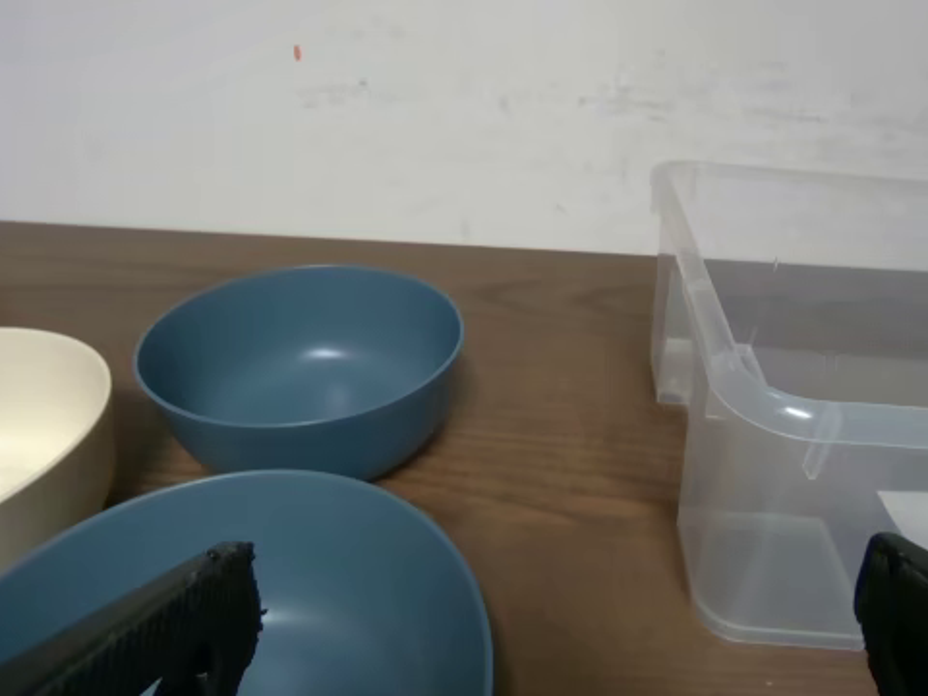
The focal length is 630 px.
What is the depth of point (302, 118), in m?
0.545
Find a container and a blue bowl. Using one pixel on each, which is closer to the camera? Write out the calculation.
Container: at (909, 327), depth ≈ 45.9 cm
Blue bowl: at (294, 366), depth ≈ 40.1 cm
Compare the depths: 40.1 < 45.9
Closer to the camera: blue bowl
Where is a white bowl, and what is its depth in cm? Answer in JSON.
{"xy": [14, 379], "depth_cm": 33.3}
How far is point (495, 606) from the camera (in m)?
0.274
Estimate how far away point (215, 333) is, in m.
0.368
